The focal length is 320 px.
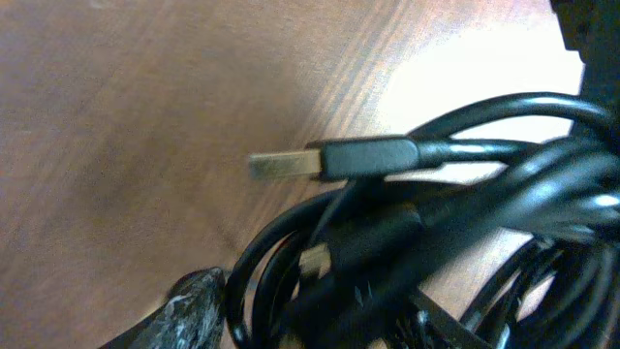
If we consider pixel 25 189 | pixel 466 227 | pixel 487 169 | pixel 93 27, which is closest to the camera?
pixel 466 227

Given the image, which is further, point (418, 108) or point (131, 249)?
point (418, 108)

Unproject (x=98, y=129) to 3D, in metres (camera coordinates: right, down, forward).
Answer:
(-0.161, -0.035, 0.236)

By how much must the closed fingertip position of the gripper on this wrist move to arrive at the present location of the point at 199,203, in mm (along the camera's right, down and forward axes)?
(-86, -12, 149)

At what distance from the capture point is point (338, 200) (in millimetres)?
81

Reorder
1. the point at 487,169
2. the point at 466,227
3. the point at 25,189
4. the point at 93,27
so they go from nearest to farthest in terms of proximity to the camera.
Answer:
1. the point at 466,227
2. the point at 25,189
3. the point at 93,27
4. the point at 487,169

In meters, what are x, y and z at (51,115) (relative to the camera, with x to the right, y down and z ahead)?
(-0.193, -0.044, 0.231)

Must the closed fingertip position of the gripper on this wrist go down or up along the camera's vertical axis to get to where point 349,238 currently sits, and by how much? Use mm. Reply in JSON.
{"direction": "up", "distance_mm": 19}

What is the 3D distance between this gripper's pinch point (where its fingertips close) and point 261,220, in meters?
0.161

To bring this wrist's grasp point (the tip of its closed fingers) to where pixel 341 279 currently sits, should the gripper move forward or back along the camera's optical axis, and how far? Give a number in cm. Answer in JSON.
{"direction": "back", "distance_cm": 2.1}

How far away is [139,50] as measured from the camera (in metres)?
0.248

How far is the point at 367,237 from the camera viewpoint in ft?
0.236

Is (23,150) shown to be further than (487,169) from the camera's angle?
No

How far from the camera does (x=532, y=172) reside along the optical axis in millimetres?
69

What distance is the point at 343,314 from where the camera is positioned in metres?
0.073

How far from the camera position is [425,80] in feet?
0.967

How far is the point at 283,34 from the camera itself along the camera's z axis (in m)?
0.273

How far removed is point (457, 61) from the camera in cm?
30.4

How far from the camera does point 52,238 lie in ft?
0.729

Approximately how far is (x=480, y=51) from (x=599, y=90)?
0.263 m

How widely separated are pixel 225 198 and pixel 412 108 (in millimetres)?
184

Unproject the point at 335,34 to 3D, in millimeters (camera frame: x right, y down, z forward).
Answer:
(22, -127, 282)

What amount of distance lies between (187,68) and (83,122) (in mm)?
87

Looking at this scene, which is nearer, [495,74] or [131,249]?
[131,249]

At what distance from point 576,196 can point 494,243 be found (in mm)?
253

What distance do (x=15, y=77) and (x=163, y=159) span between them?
0.393 ft

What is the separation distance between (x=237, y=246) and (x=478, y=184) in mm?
206
